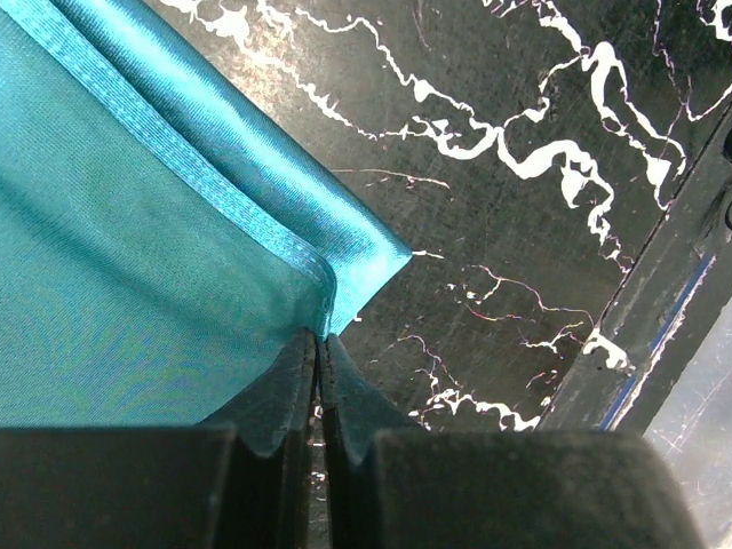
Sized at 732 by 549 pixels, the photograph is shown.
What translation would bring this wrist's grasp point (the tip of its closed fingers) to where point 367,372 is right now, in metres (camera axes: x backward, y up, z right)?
(-0.064, -0.023, 0.016)

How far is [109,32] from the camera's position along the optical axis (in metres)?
0.116

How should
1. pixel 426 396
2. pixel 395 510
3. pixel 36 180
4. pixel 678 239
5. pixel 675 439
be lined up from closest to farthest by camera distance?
1. pixel 395 510
2. pixel 36 180
3. pixel 426 396
4. pixel 678 239
5. pixel 675 439

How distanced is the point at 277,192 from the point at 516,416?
20.2 cm

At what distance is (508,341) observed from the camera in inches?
9.97

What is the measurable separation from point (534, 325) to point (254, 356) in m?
0.153

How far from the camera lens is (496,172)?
20.8cm

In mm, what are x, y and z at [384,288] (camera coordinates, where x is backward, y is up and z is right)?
(-200, -6, 7)

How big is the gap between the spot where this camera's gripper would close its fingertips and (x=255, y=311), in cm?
2.6

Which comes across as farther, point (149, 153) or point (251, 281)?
point (251, 281)

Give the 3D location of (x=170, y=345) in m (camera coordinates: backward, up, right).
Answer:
(-0.157, -0.023, -0.064)

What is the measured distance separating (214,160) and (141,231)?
29mm

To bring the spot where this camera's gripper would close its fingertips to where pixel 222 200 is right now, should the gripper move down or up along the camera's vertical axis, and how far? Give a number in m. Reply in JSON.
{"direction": "up", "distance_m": 0.041}

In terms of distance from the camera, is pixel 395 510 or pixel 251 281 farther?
pixel 251 281

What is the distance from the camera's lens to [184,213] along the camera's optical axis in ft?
0.462

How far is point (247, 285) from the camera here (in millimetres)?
156

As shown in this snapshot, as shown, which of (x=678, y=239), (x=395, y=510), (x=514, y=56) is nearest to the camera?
(x=395, y=510)

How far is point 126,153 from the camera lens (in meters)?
0.128

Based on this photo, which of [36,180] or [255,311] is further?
[255,311]

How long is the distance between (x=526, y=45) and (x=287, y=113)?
0.100 m

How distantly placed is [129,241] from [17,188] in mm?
31

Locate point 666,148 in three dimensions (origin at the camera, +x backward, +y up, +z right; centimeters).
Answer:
(-26.1, 6.3, 15.0)

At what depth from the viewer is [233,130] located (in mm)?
137

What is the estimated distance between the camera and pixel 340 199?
158 mm

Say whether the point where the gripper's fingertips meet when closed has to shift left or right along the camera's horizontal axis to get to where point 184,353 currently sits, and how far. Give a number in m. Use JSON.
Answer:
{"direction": "left", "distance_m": 0.045}

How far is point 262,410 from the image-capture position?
0.084 metres

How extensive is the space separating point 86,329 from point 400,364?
0.129 meters
